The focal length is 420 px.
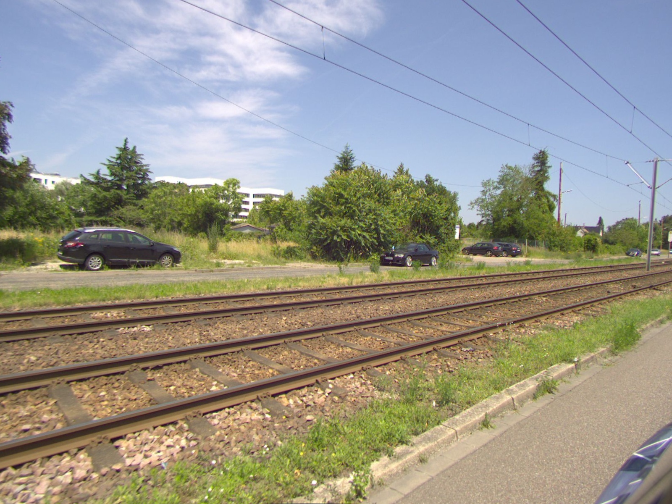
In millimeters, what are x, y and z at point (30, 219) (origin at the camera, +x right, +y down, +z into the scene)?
(-38851, -3915, 50822)

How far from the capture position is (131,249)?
15.4m

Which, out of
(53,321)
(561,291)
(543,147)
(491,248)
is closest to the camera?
(53,321)

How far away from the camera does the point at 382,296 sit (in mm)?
10561

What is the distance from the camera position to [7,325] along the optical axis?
6061 mm

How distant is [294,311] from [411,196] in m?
23.7

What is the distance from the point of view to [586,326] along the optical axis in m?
7.73

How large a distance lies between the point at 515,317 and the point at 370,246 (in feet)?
53.5

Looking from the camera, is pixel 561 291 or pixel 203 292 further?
pixel 561 291

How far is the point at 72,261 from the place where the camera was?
46.4 feet

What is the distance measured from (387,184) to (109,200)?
68423mm

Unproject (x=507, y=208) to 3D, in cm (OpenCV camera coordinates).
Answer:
(2926, -711, 7327)

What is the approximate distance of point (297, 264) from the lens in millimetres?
21140

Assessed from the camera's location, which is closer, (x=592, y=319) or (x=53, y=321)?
(x=53, y=321)

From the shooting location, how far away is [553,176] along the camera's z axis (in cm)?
7351

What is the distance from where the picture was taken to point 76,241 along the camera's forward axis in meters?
14.0

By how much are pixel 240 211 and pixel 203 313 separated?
5140 centimetres

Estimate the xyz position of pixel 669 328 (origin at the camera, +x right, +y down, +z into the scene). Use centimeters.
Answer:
(627, 138, 827)

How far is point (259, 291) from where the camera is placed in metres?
10.6

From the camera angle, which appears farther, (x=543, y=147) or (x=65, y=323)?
(x=543, y=147)

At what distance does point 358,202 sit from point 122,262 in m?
13.4

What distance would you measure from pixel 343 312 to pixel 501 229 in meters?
67.1

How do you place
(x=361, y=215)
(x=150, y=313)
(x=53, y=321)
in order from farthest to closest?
(x=361, y=215)
(x=150, y=313)
(x=53, y=321)
